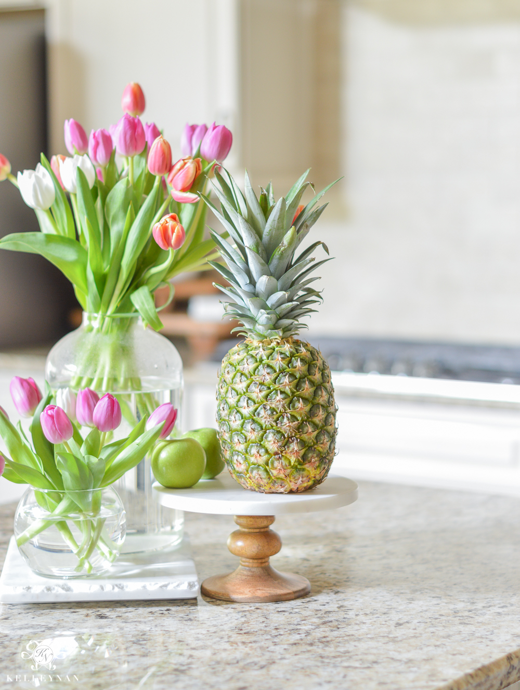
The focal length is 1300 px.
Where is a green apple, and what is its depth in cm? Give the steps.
Location: (209, 450)
Opposite edges: (201, 429), (217, 474)
Size in pixels = sqrt((217 - 201)^2 + (474 - 429)^2) = 48 px
True size ≈ 5.4 cm
Depth = focal length * true size / size in pixels = 1300 * 5.4 / 48 = 146.3 cm
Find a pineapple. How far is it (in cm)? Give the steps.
Location: (272, 353)
Opposite edges: (247, 176), (281, 491)
Size in pixels = sqrt((281 - 247)^2 + (491 - 176)^2) = 317 px
True size ≈ 34.0 cm
Depth = focal length * true size / size in pixels = 1300 * 34.0 / 317 = 139.4 cm
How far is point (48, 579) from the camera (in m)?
1.413
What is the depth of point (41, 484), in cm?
138.5
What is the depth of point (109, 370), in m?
1.517
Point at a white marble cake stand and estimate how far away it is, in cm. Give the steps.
Location: (256, 531)
Opposite edges: (159, 502), (352, 502)
Size in pixels = 352 - 159 = 193 px
True size ≈ 21.2 cm
Depth = focal length * true size / size in pixels = 1300 * 21.2 / 193 = 142.8 cm
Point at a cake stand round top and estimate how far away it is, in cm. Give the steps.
Location: (256, 501)
Opposite edges: (157, 499), (356, 496)
Size in pixels = sqrt((356 - 157)^2 + (499 - 496)^2) = 199 px
True size ≈ 21.2 cm
Depth = focal length * true size / size in pixels = 1300 * 21.2 / 199 = 138.5 cm
